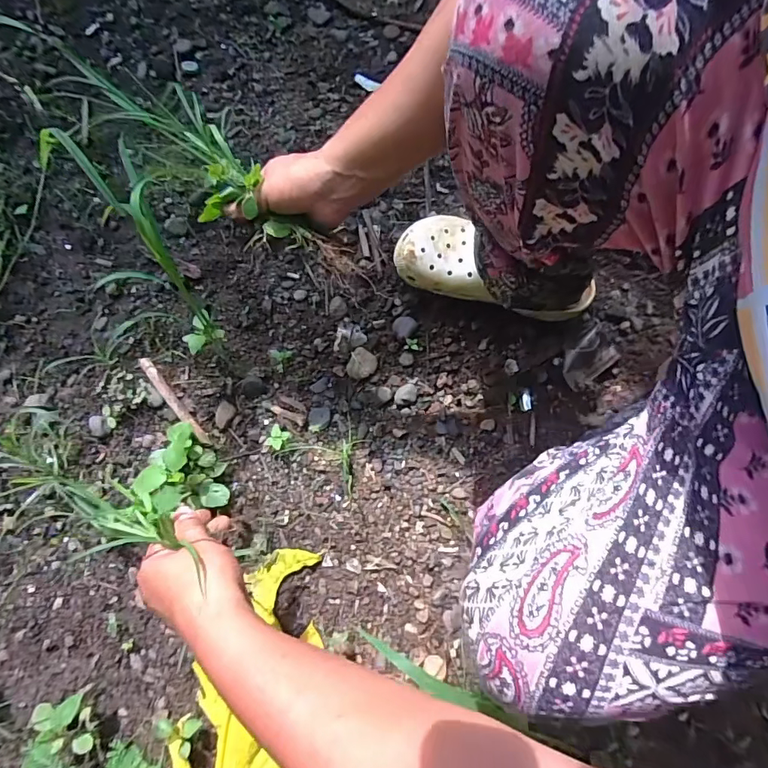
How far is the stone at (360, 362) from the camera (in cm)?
62.1
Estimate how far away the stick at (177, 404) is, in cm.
59.6
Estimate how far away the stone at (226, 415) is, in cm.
60.4
